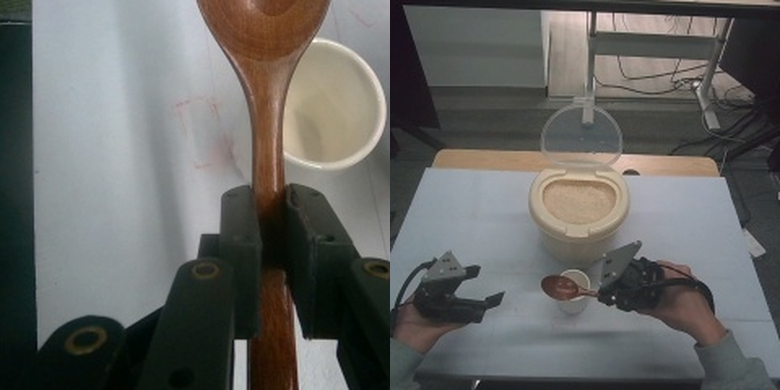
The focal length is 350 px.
Input: What's the distance from my viewpoint to the wooden spoon at [264, 49]?
Output: 90 millimeters.
Input: In this photo, does the spot at [288, 26] lie less than 120 millimeters from the point the shot was taken from?
Output: Yes.
Input: Checking: how far is the spot at [41, 202] from the wooden spoon at [264, 49]?
Output: 163 millimeters.
